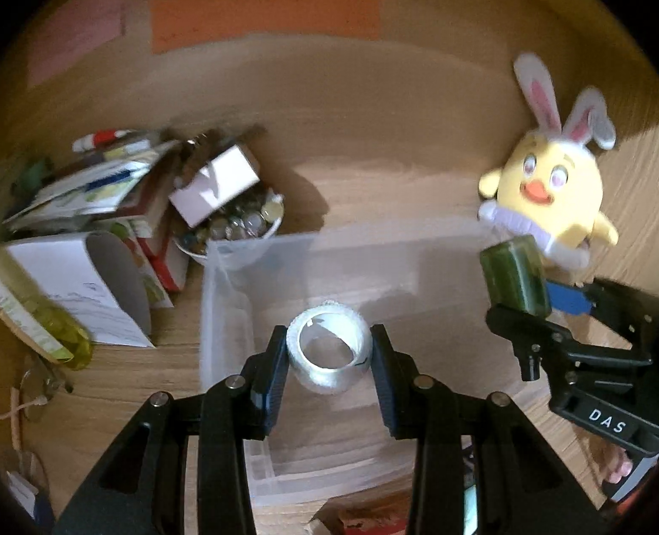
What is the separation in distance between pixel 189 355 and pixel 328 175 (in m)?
0.23

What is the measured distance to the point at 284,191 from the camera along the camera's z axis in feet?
0.94

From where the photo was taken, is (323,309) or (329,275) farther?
(329,275)

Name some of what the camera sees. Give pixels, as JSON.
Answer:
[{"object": "tape roll", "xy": [328, 354]}]

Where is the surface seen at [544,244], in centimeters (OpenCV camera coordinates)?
(23.2, -2.5, 21.0)

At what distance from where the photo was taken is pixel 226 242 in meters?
0.17

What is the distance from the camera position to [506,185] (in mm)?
273

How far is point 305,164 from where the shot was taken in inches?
10.54

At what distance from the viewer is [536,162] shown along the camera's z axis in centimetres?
22.0

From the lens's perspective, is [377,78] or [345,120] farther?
[345,120]

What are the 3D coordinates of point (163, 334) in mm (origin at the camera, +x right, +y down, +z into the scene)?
(-154, 62, 202)

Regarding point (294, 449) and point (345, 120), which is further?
point (345, 120)

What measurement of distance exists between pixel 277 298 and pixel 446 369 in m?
0.16

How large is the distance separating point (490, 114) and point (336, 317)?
1.065 ft

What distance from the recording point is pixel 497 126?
0.851 ft

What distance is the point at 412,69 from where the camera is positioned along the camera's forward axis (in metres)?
0.20

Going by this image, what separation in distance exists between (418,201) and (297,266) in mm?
219

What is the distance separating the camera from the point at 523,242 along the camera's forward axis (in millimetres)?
127
